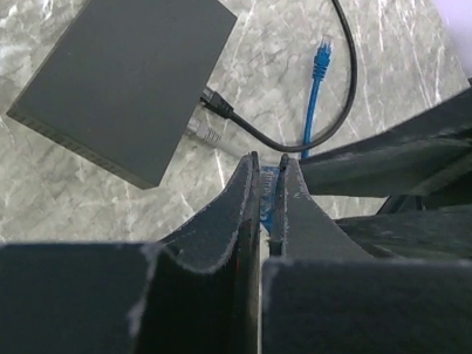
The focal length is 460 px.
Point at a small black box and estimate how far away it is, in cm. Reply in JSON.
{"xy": [113, 94], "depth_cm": 29.7}
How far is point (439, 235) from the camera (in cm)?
14.1
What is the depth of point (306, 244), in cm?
7.9
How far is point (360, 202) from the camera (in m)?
0.477
